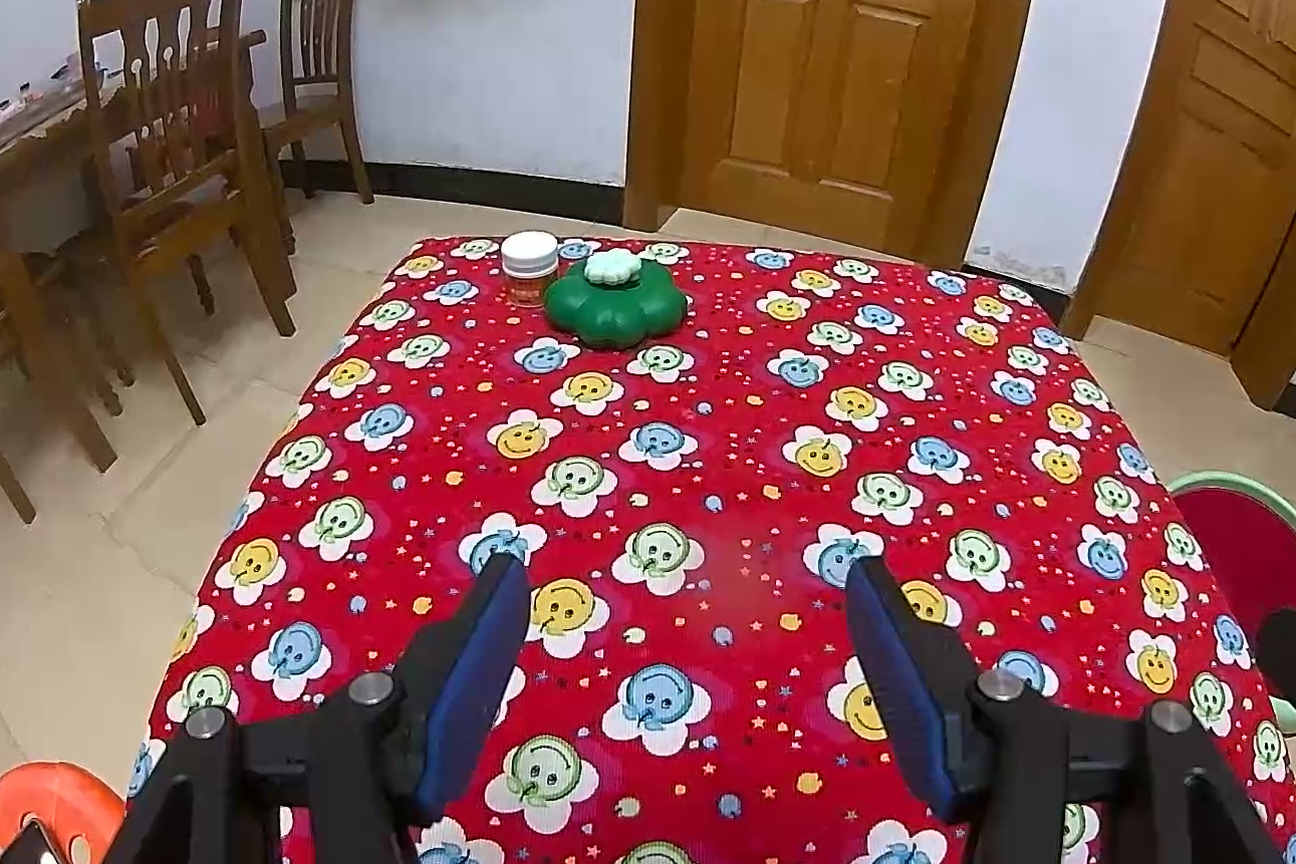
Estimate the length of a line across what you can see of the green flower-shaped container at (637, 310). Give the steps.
Actual span ≈ 9.3 cm
Edge pixels: (545, 306), (686, 304)
Span in pixels = √((686 - 545)² + (306 - 304)²) = 141 px
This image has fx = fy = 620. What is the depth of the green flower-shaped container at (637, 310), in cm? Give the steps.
Distance from the camera = focal length × actual span / span in pixels = 620 × 9.3 / 141 = 40.9 cm
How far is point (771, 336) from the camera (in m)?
0.413
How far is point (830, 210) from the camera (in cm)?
178.4
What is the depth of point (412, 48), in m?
1.548
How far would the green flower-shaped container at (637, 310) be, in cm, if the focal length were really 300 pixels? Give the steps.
Distance from the camera = focal length × actual span / span in pixels = 300 × 9.3 / 141 = 19.8 cm
